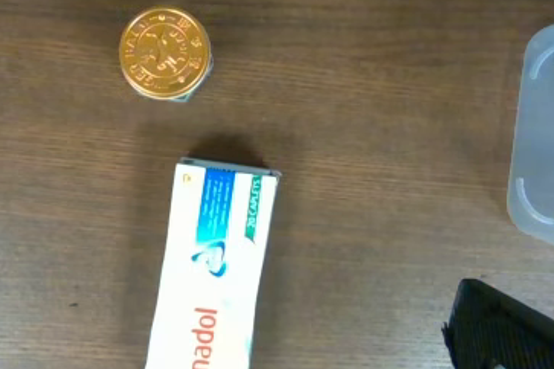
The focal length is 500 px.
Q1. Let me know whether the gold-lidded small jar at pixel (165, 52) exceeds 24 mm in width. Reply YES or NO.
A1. YES

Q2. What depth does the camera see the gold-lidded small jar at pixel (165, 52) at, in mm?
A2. approximately 213 mm

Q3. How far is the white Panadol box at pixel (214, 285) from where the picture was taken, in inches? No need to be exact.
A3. approximately 9 in

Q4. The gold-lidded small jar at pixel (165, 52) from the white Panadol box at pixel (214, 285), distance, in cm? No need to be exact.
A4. approximately 11 cm

